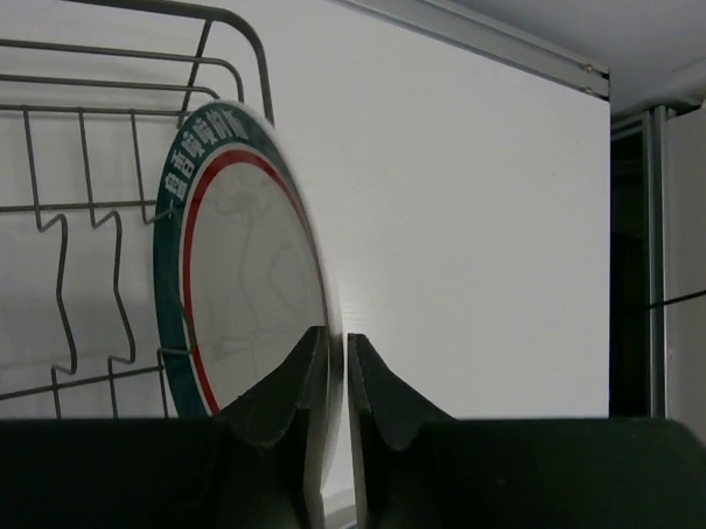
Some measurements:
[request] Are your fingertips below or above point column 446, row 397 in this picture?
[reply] above
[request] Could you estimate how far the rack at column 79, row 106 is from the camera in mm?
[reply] 302 mm
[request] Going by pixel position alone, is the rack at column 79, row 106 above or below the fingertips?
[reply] above
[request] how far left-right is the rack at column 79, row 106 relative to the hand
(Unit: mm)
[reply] 169 mm left
